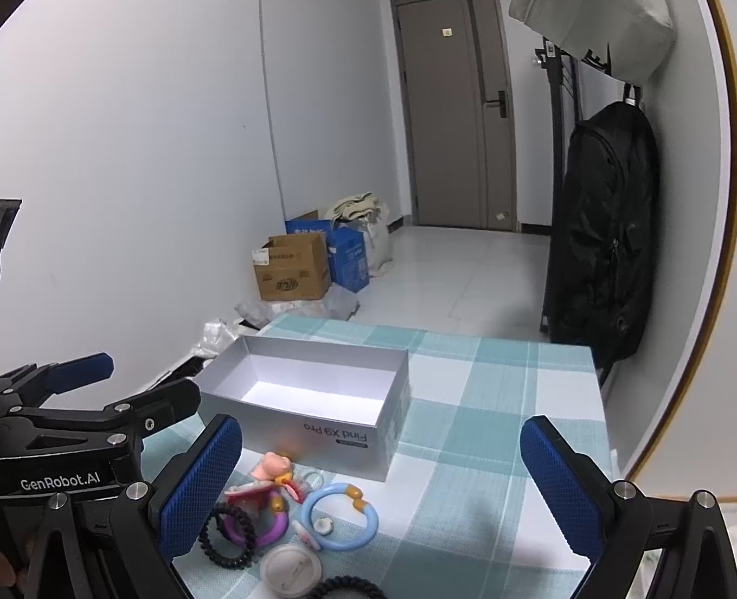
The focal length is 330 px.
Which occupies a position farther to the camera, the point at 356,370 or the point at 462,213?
the point at 462,213

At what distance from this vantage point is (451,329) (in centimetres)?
121.9

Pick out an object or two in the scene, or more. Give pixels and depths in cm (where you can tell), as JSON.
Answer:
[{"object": "white round badge", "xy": [292, 570], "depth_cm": 16.1}, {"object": "open silver box", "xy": [390, 421], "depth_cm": 23.5}, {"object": "light blue ring bracelet", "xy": [338, 519]}, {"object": "pink pig clip", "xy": [273, 467], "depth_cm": 23.0}]

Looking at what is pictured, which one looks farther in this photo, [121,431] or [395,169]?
[395,169]

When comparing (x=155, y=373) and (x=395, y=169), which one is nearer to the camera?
(x=155, y=373)

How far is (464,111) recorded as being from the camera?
2.13 metres

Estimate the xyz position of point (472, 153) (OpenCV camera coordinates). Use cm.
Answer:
(75.9, -110.4, 224.9)

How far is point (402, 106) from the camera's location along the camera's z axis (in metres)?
2.28

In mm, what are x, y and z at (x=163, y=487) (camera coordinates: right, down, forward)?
(-51, 45, 61)

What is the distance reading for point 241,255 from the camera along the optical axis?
1274 millimetres

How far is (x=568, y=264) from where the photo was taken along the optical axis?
46.3 centimetres

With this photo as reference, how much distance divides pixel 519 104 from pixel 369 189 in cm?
126.8

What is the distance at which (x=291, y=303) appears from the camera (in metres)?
1.27

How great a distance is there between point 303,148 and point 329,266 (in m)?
0.62

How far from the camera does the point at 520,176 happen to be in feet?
7.06

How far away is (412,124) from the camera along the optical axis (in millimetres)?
2357

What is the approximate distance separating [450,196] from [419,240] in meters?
0.51

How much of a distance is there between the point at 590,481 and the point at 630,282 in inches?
18.42
